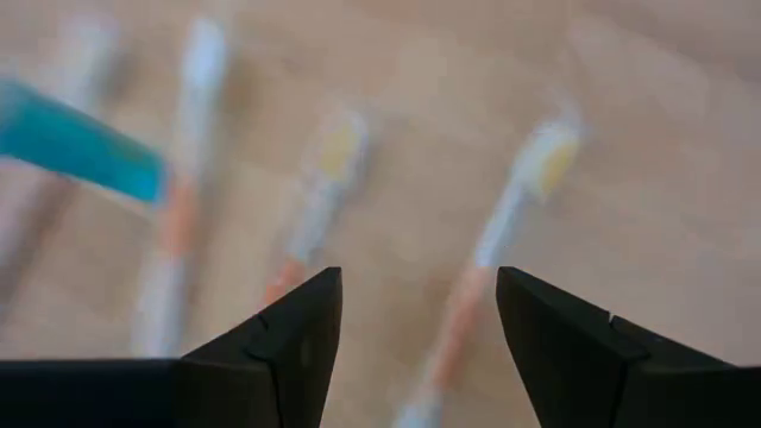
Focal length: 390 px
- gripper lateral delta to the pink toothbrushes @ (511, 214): right 1.7 in
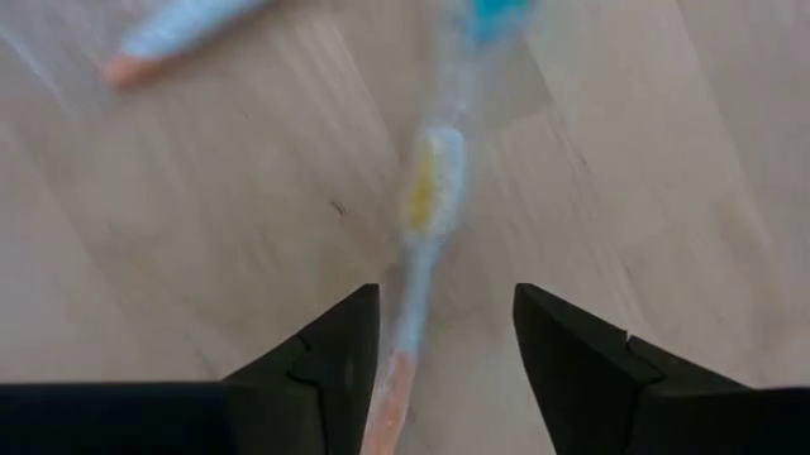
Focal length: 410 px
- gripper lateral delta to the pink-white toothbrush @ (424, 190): left 0.2 in
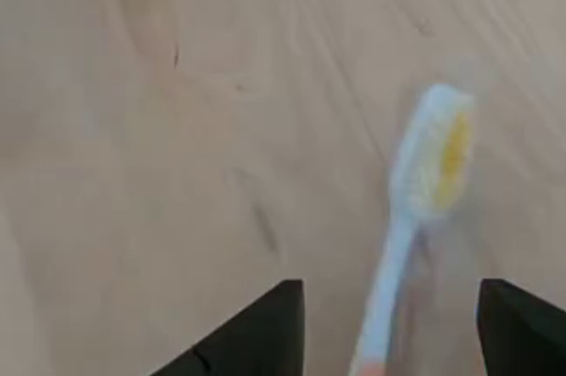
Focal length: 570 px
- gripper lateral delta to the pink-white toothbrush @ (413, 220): right 0.3 in
